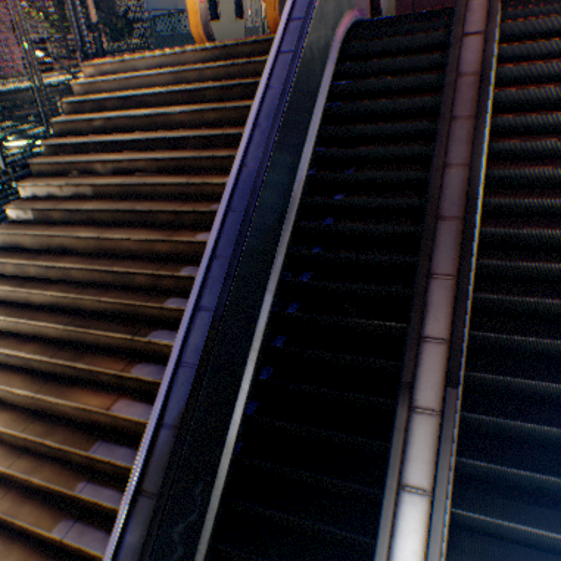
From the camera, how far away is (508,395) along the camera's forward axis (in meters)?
4.50

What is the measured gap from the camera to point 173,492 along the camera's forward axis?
3555 millimetres

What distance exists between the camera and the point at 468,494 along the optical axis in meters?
4.12

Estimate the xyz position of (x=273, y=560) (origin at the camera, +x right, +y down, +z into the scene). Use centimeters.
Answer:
(-8, 253, 406)

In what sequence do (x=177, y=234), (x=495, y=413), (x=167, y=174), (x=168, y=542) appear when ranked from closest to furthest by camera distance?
(x=168, y=542) < (x=495, y=413) < (x=177, y=234) < (x=167, y=174)

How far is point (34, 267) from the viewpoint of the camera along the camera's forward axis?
616 cm

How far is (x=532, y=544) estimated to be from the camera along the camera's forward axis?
3858 millimetres

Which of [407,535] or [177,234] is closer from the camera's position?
[407,535]

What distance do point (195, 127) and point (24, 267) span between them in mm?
3117

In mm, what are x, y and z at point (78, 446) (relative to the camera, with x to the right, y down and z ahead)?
(-2140, 1765, 4639)

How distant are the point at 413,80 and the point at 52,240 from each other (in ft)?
17.1

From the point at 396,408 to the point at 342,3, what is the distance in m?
6.13

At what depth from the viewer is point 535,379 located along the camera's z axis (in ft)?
14.4

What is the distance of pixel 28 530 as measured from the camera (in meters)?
4.44

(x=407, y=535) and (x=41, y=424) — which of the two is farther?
(x=41, y=424)

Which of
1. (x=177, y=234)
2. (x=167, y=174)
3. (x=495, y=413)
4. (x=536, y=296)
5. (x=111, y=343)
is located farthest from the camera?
(x=167, y=174)

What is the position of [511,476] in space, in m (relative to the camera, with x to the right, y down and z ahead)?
(1.92, 1.67, 4.06)

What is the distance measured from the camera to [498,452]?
13.8ft

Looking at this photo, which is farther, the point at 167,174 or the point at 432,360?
the point at 167,174

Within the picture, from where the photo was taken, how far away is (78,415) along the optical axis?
4967 millimetres

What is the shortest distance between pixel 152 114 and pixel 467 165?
4567 mm

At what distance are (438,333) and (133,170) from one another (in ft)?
15.9

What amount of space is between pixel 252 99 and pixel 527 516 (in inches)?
229
